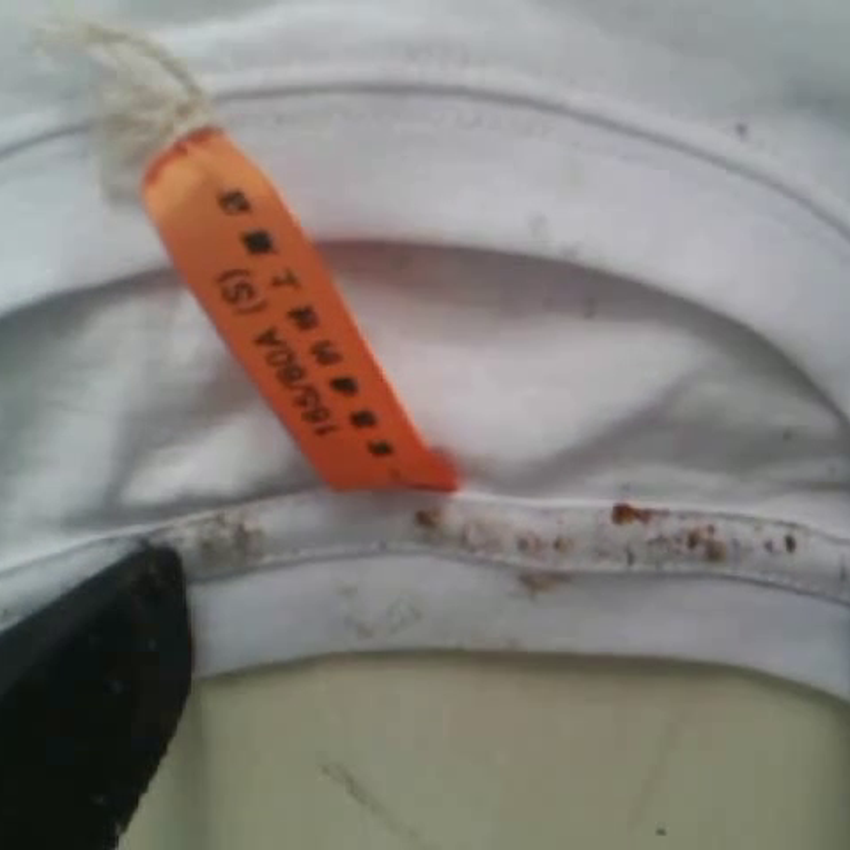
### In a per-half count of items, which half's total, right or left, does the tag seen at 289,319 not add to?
Right.

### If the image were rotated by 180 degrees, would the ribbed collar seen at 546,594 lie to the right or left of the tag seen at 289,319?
Left.

